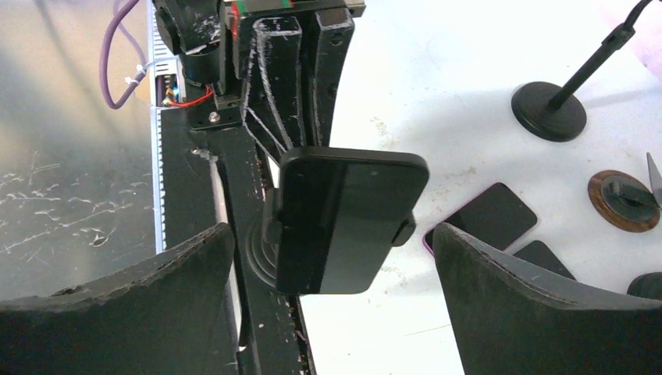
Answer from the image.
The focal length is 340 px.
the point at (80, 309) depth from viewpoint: 60 millimetres
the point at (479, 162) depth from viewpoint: 470 millimetres
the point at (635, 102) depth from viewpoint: 559 millimetres
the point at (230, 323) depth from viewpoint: 339 millimetres
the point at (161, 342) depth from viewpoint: 88 millimetres
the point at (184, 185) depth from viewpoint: 407 millimetres
